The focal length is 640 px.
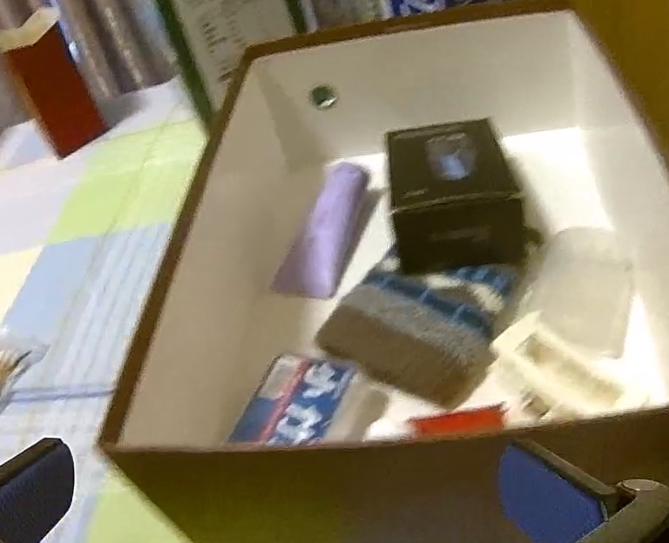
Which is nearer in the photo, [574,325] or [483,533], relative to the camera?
[483,533]

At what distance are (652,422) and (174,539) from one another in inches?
9.82

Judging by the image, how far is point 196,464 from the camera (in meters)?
0.226

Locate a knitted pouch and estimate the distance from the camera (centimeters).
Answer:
(415, 321), 35.9 centimeters

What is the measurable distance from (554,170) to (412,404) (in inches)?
8.82

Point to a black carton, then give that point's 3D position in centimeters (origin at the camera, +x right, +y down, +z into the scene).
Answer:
[453, 191], at (6.8, -4.5, 36.6)

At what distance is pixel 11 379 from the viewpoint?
438 millimetres

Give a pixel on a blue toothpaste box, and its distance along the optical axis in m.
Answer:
(297, 399), 0.334 m

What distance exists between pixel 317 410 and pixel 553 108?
1.021 feet

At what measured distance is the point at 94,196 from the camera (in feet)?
1.976

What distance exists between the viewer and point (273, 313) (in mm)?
424

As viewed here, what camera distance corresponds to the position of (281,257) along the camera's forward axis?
462 mm

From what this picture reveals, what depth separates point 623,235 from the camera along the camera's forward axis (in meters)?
0.387

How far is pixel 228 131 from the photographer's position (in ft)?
1.326

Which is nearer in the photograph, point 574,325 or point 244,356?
point 574,325

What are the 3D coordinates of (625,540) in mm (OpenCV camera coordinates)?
(38, 34, 73)

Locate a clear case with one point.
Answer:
[592,286]

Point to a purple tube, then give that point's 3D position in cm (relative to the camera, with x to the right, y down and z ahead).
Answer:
(323, 230), at (-0.7, -2.8, 44.8)

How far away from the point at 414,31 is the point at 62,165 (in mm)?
420

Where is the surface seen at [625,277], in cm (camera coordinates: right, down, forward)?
(17.6, 0.2, 36.8)

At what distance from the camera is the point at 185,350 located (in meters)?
0.313

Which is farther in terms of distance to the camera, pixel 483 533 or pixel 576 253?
pixel 576 253
